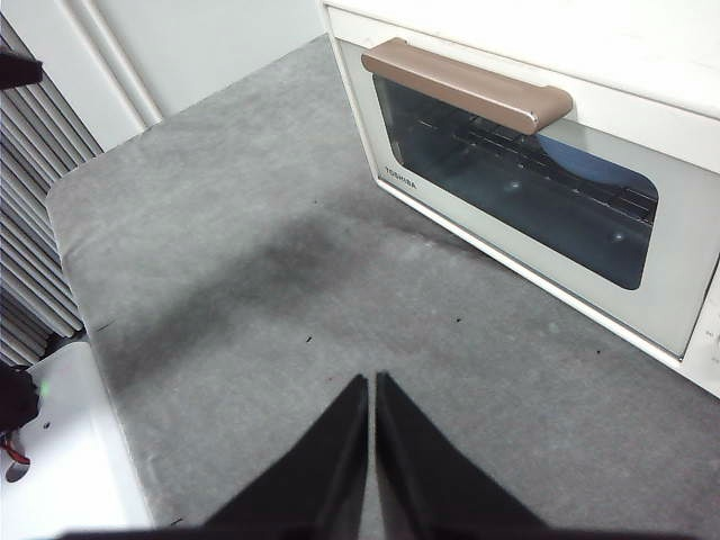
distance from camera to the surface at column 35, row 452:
41.0 centimeters
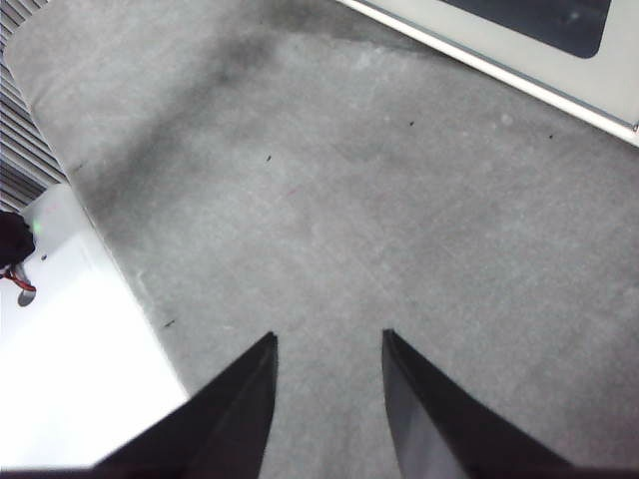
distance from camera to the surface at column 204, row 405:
8.4 centimeters
